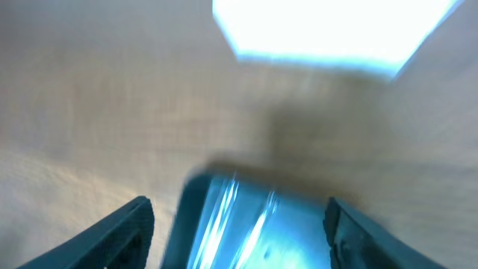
(1) How far in the gripper's pointing direction does the black tray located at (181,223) lie beyond the fingertips?
Solution: 3.5 in ahead.
(2) How far in the gripper's pointing direction does the white rack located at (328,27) lie beyond the fingertips?
Solution: 7.2 in ahead.
(3) Looking at the image, is the white rack situated on the gripper's left or right?
Solution: right
(4) Which way to the black tray from the tool tip, left or right?
Solution: Left.
